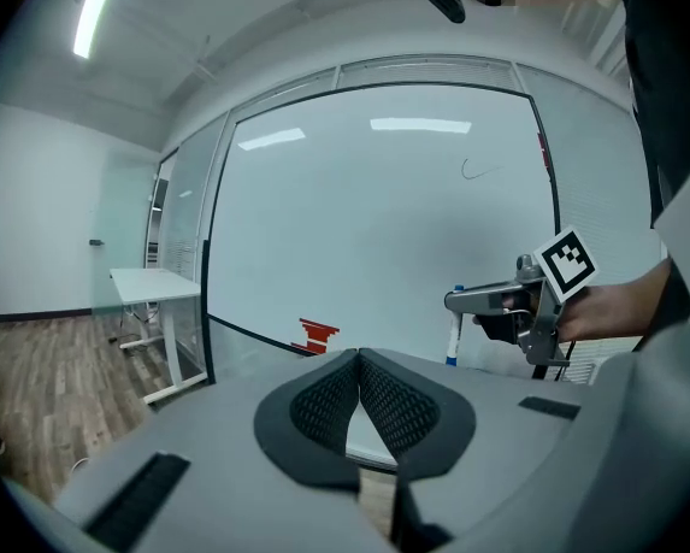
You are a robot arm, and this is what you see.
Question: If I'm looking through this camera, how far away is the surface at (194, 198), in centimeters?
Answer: ~126.3cm.

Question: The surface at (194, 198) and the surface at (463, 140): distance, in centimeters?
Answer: ~191.2cm.

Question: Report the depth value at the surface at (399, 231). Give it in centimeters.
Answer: ~43.6cm.

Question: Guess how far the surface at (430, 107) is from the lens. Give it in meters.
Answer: ~0.379m.

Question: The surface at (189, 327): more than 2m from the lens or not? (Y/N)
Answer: N.

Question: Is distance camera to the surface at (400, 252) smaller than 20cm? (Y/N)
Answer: N.

